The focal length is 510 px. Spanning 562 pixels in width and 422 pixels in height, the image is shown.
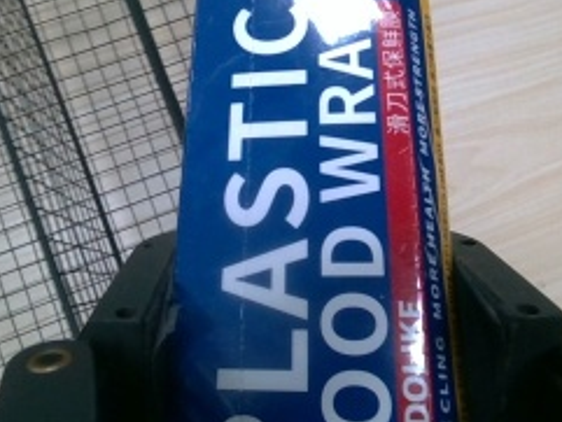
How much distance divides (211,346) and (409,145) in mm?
48

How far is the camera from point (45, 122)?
345 millimetres

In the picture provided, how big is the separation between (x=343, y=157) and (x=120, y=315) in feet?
0.150

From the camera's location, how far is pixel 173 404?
0.251ft

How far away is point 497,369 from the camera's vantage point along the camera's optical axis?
7.3 cm

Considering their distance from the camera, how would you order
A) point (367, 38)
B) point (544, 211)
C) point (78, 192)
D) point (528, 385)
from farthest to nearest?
point (544, 211) > point (78, 192) > point (367, 38) > point (528, 385)

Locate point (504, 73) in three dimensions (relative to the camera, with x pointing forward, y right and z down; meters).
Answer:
(0.389, 0.166, -0.102)

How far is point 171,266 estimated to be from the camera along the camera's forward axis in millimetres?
88

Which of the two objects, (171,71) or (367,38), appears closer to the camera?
(367,38)

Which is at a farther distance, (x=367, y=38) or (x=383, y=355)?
(x=367, y=38)

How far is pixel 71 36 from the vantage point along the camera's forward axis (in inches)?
14.00

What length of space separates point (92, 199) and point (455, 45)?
0.287 metres

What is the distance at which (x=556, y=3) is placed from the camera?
1.316 feet

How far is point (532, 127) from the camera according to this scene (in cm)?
38.7

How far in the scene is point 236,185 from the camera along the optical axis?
0.089m

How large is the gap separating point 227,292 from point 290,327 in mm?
12

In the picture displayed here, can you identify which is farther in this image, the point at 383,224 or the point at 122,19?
the point at 122,19

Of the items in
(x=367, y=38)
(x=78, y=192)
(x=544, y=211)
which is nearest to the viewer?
(x=367, y=38)

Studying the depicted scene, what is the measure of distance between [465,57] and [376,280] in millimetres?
352

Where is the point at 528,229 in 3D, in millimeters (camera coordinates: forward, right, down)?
(376, 180, 14)

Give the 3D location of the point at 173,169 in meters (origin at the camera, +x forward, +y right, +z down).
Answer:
(0.353, -0.075, -0.029)

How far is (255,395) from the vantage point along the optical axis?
2.98 inches
